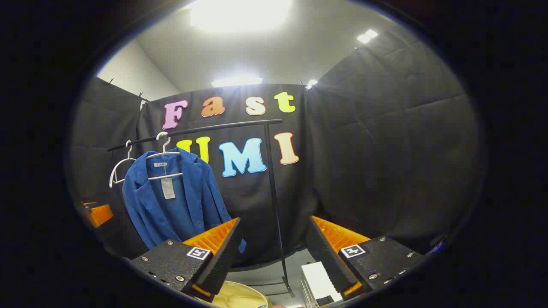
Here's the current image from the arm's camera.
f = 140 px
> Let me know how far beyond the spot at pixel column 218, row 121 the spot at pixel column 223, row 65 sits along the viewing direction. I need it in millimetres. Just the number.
951
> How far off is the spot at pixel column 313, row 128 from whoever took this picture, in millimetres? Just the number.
1166
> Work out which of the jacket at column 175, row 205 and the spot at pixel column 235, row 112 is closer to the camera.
jacket at column 175, row 205
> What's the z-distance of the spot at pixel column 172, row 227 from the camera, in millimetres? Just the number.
385
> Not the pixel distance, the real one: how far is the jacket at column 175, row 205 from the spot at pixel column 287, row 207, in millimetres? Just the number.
904
